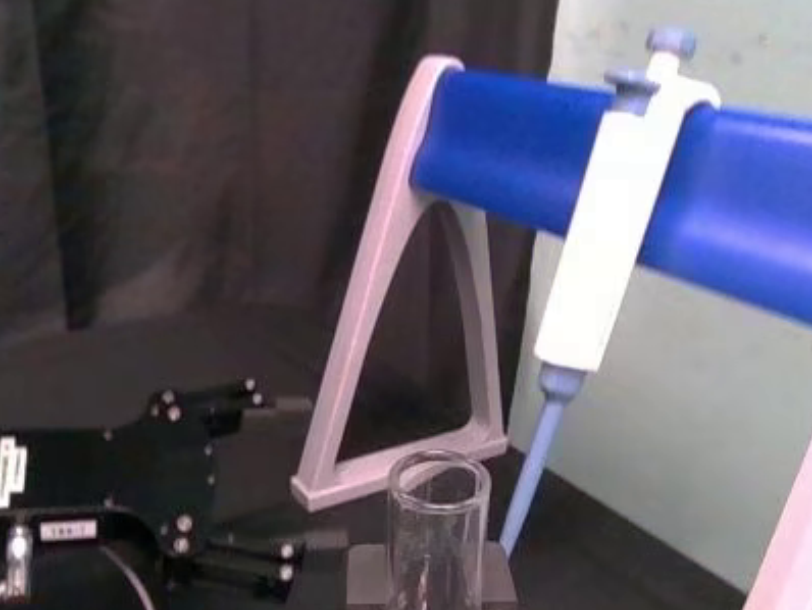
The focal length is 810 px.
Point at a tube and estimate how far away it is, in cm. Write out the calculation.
Pixel: (437, 488)
Edge pixels: (389, 592), (479, 593)
Span in the image = √((479 − 389)² + (593 − 592)²) = 90 px
Physical span ≈ 1.6 cm
Distance from the camera = focal length × physical span / span in the image = 810 × 1.6 / 90 = 14.4 cm
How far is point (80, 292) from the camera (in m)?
0.74
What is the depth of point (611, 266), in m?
0.32
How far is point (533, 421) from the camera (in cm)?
99.9
